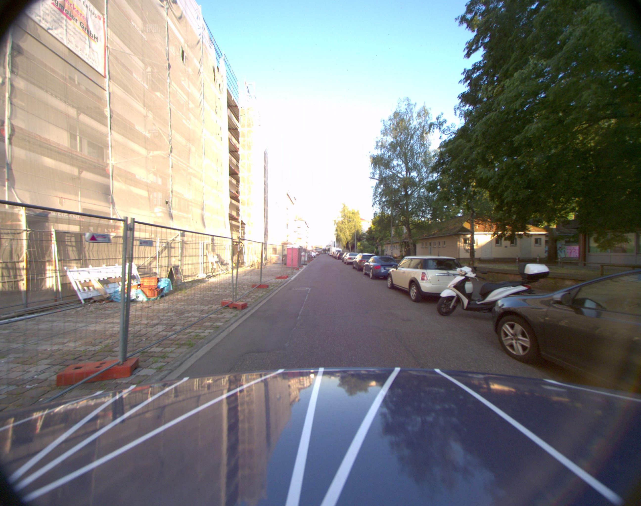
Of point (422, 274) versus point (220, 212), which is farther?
point (220, 212)

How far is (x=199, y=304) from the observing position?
7.23m

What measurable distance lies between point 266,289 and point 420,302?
612 centimetres

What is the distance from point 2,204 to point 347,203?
66.9 metres

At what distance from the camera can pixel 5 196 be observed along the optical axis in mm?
6255

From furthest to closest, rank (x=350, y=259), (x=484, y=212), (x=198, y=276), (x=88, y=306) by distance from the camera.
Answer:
(x=350, y=259), (x=484, y=212), (x=198, y=276), (x=88, y=306)

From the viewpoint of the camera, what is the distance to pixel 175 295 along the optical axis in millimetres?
8314

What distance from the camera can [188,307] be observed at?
6.74 metres

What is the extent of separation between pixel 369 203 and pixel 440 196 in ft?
53.3

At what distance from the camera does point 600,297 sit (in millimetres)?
2241

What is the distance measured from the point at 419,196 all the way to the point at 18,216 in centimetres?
2166

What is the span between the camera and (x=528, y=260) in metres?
23.7

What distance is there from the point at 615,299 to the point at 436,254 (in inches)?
1196

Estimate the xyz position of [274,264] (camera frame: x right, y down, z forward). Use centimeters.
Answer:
(-576, 109, 2744)

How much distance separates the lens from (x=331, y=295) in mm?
8519

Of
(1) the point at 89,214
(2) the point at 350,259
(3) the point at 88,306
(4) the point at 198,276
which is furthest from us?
(2) the point at 350,259

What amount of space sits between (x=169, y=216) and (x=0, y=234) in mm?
5994

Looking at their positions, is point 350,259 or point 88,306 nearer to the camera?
point 88,306

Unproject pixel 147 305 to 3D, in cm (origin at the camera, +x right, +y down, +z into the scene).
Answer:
(-524, 152, 677)

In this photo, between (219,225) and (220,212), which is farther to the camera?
(219,225)

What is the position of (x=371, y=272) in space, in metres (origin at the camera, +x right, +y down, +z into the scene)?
(2.81, 0.98, 12.68)

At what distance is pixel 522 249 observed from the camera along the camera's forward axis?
24401mm

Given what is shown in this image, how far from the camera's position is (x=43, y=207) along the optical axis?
7.12 metres
